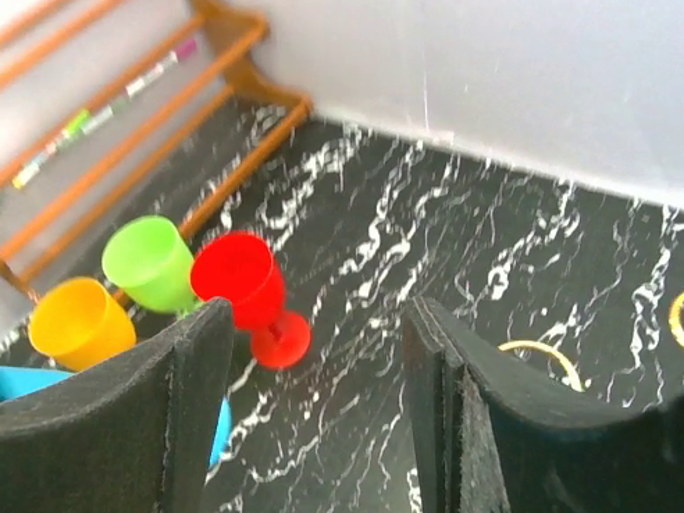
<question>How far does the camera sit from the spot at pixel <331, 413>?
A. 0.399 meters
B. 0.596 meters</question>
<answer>B</answer>
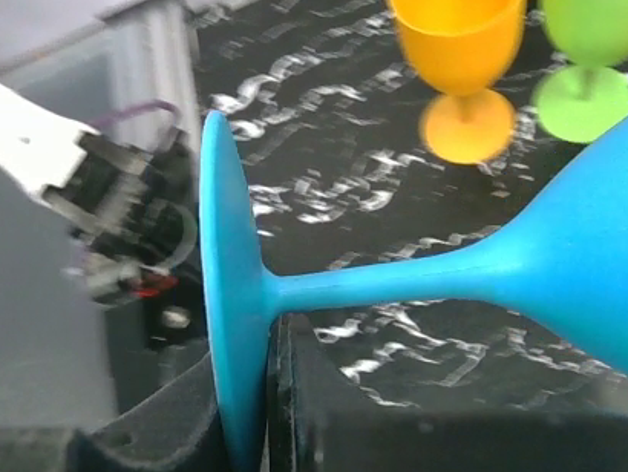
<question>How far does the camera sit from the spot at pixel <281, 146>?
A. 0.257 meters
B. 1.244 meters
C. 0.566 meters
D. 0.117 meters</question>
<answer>C</answer>
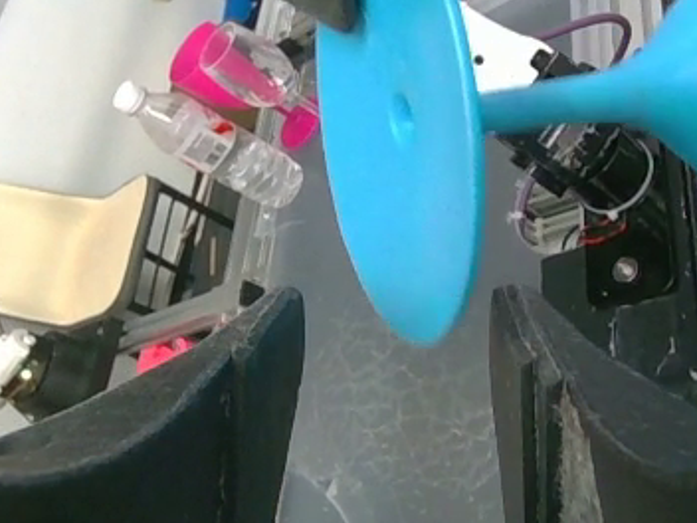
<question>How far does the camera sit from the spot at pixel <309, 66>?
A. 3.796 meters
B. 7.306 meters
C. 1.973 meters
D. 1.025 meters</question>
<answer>D</answer>
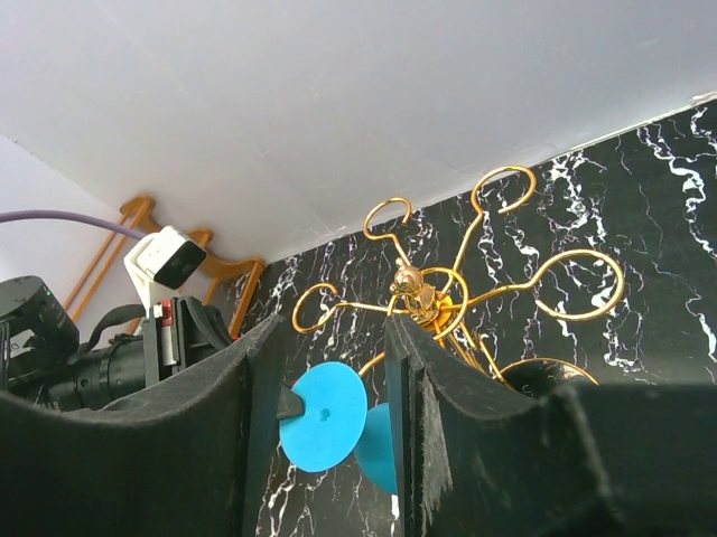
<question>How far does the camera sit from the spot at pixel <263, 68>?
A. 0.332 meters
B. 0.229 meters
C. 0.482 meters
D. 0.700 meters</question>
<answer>D</answer>
